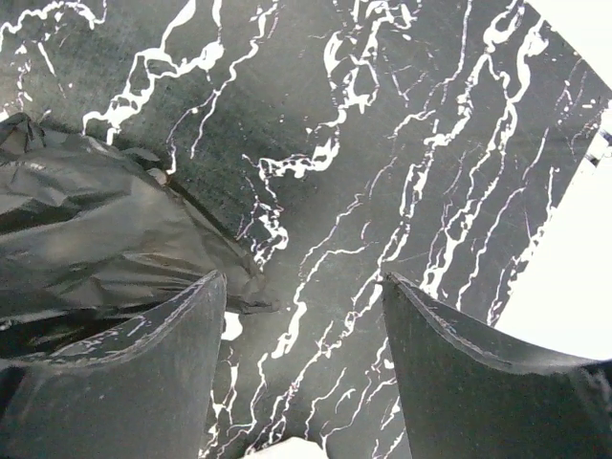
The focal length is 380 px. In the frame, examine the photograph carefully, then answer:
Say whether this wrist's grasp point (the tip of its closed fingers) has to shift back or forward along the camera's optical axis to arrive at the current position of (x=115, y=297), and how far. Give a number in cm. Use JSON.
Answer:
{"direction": "forward", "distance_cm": 7.1}

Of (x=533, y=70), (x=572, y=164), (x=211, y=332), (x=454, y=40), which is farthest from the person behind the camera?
(x=572, y=164)

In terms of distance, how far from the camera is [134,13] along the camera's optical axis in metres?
0.234

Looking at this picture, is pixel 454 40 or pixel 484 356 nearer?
pixel 484 356

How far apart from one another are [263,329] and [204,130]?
0.160 metres

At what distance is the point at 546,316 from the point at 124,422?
452 mm

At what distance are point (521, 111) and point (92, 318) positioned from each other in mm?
382

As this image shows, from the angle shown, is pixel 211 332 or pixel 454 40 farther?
pixel 454 40

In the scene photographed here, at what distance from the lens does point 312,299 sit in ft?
1.026

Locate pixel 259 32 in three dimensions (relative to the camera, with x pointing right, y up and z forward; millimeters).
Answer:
(-35, 140, 259)

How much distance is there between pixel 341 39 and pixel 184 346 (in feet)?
0.843

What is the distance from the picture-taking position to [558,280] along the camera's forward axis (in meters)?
0.402

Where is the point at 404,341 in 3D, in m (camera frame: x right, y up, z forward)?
(0.029, -0.033, 0.115)

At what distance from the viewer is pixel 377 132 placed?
0.988ft

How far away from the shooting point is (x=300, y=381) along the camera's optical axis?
32.5 cm

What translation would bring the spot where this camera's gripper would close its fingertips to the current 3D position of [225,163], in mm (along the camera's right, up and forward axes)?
(-59, 70, 120)

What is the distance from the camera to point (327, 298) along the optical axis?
317mm

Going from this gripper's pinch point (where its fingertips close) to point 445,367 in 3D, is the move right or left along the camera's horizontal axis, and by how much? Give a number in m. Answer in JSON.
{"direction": "right", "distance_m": 0.032}

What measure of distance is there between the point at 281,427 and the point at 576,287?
34.5cm

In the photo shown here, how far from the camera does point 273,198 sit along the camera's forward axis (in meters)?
0.285

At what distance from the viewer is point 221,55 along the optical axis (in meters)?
0.255

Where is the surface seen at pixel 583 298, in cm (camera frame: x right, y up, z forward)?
(29.2, -7.0, 39.5)

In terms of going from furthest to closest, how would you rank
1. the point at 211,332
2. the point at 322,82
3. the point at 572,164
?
the point at 572,164 > the point at 322,82 > the point at 211,332

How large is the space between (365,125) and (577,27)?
22.3cm

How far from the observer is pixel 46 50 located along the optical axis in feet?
0.735

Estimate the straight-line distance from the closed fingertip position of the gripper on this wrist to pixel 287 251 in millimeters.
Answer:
149
